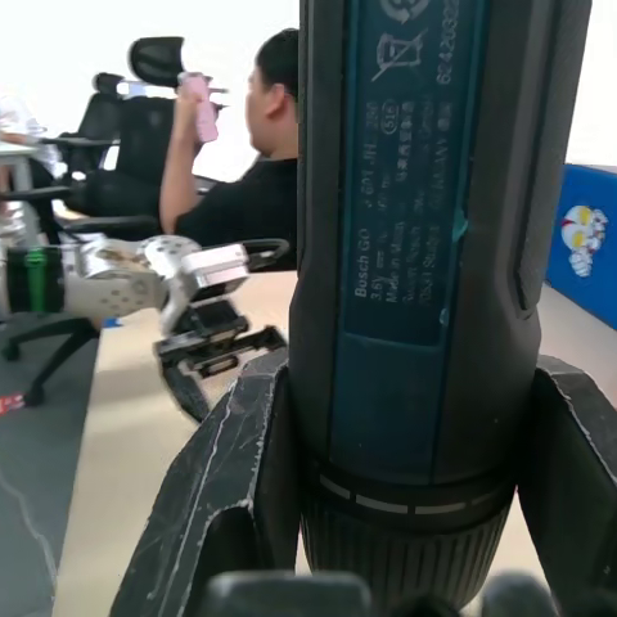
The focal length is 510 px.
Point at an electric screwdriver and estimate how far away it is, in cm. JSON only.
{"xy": [436, 112], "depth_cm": 5.6}
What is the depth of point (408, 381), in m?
0.064
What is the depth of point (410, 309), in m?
0.061
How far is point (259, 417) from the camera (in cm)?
6.5
